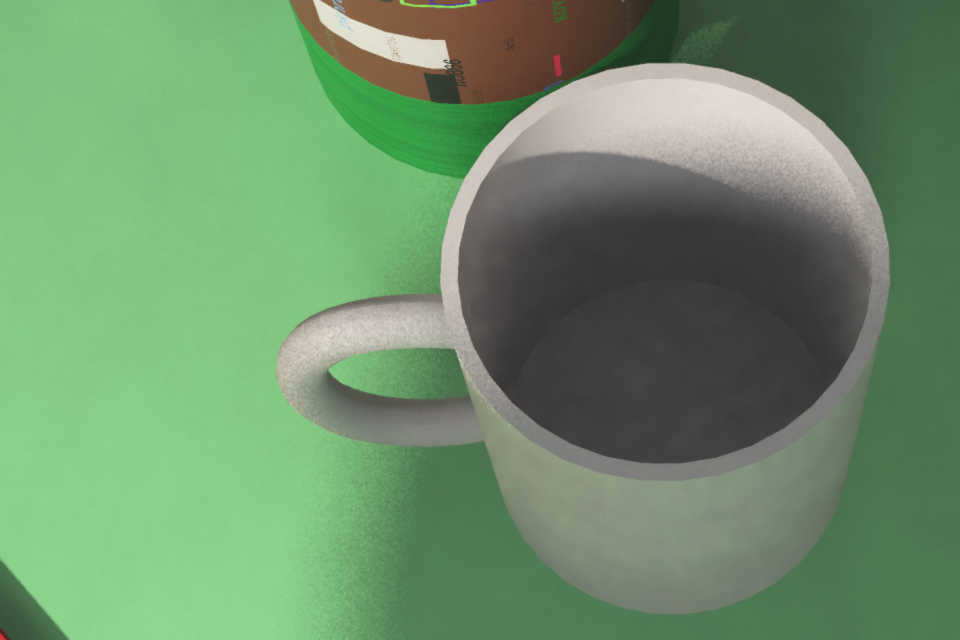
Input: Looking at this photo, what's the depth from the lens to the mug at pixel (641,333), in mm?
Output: 476
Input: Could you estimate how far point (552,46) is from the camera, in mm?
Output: 441
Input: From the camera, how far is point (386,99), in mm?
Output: 467
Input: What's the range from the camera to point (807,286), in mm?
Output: 442
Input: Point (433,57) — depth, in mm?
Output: 439
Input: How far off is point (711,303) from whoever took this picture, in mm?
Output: 477
